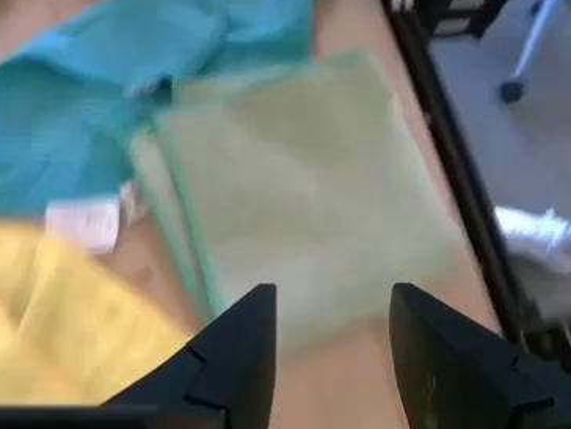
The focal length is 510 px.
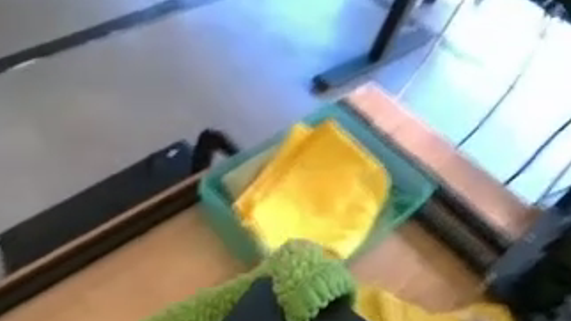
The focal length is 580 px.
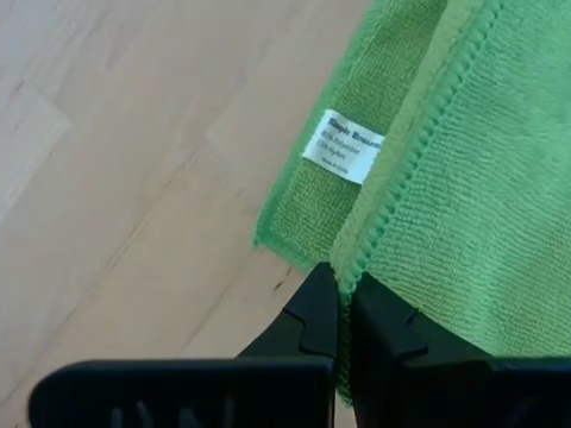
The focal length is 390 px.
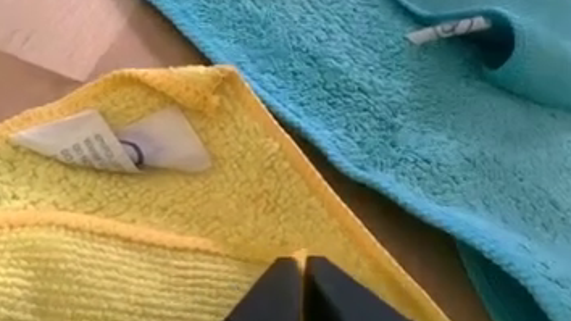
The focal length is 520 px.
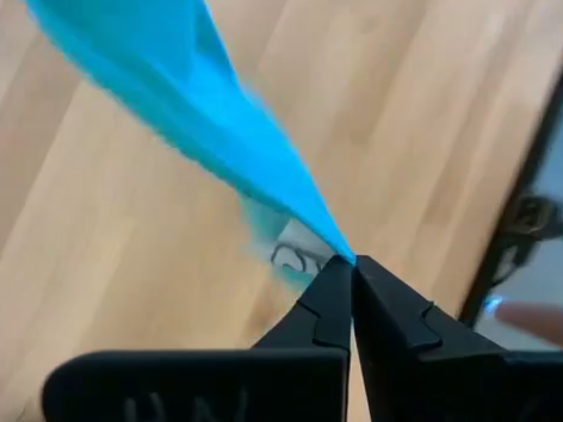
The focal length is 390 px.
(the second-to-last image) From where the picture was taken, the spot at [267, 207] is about 124 mm away.
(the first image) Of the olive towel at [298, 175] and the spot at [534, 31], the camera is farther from the spot at [534, 31].
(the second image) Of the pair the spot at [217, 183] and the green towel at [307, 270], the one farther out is the spot at [217, 183].
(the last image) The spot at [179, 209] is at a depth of 393 mm.
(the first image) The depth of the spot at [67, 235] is 347 mm.
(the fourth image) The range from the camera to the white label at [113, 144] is 119 mm.
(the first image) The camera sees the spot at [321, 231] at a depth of 379 mm.
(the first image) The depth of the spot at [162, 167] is 369 mm.
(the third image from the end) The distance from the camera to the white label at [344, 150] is 143 mm.
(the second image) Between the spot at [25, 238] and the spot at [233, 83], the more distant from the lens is the spot at [233, 83].
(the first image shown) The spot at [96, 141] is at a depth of 374 mm.
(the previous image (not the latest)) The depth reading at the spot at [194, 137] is 129 mm.
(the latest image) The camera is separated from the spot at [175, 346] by 400 mm.
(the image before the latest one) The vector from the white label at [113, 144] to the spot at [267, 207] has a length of 39 mm.
